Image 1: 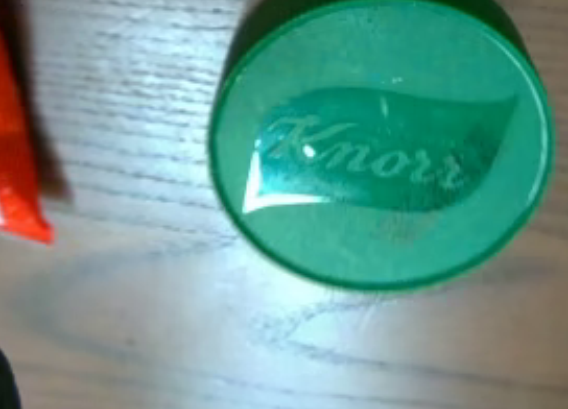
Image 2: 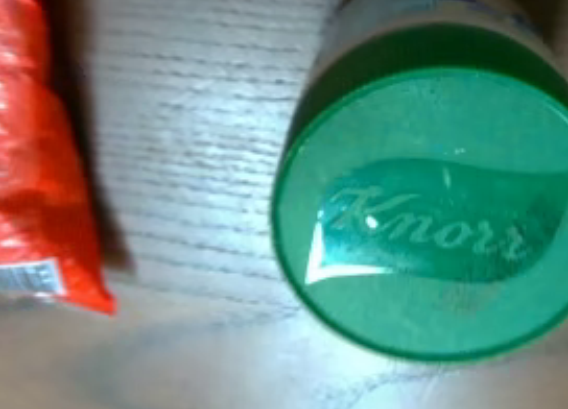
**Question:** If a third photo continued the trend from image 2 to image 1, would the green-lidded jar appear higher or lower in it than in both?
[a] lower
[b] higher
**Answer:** b

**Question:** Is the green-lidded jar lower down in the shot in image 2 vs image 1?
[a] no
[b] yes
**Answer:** b

